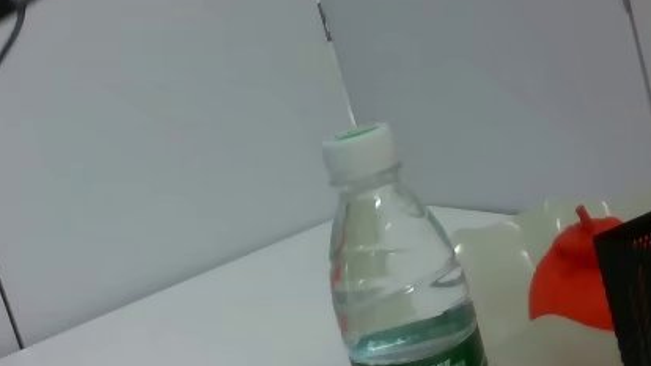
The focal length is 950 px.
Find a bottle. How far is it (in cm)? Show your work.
Location: (414, 365)
Edge pixels: (345, 346), (473, 311)
Apparent span = sqrt((473 - 345)^2 + (346 - 311)^2) = 133 px
Actual span ≈ 5.8 cm
Distance from the camera = focal length * actual span / apparent span = 950 * 5.8 / 133 = 41.4 cm
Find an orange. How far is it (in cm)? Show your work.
Location: (568, 270)
Edge pixels: (570, 320), (588, 214)
Apparent span = sqrt((588 - 570)^2 + (320 - 214)^2) = 108 px
Actual span ≈ 6.2 cm
Distance from the camera = focal length * actual span / apparent span = 950 * 6.2 / 108 = 54.5 cm
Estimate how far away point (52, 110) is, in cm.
91.0
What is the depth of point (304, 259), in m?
0.911
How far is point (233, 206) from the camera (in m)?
0.987
